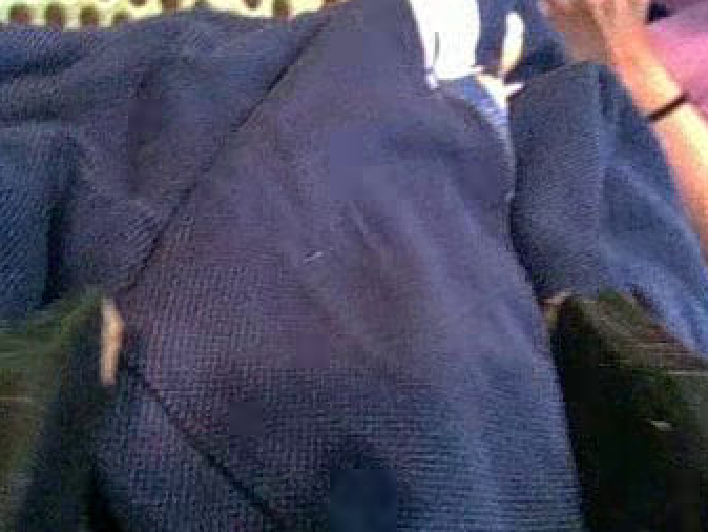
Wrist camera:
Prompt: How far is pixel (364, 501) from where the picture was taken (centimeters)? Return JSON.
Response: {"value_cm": 10.7}

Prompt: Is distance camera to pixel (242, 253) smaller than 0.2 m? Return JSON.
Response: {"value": true}

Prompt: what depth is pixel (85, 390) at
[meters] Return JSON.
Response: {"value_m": 0.087}

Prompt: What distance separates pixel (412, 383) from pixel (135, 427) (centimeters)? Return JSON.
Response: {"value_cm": 3.8}

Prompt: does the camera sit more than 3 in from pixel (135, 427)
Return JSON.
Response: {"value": true}

